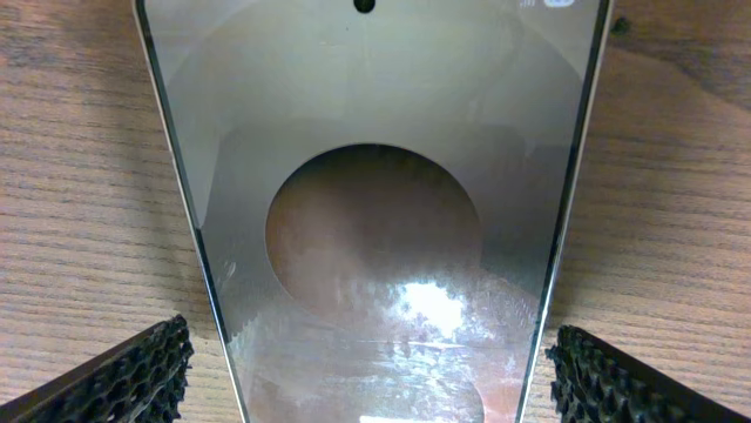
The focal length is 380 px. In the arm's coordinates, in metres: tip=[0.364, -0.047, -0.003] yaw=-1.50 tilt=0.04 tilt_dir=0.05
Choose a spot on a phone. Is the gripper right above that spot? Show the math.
Phone: at (377, 119)
Spot straight below the gripper: (375, 347)
Offset right in the picture ≈ 0.000 m
Offset up in the picture ≈ 0.056 m
Picture right, in the arm's axes = (cos(yaw), sin(yaw)) = (cos(-1.50), sin(-1.50)) = (0.071, -0.997)
Picture up, in the arm's axes = (-sin(yaw), cos(yaw)) = (0.997, 0.071)
Move = offset right · picture right + offset up · picture up = 0.000 · (0.071, -0.997) + 0.056 · (0.997, 0.071) = (0.056, 0.004) m
New position = tip + move = (0.364, -0.047) + (0.056, 0.004) = (0.420, -0.043) m
Distance to move = √(0.056² + 0.004²) = 0.056 m
Lined up (within 0.02 m)? 0.056 ≥ 0.02, so no
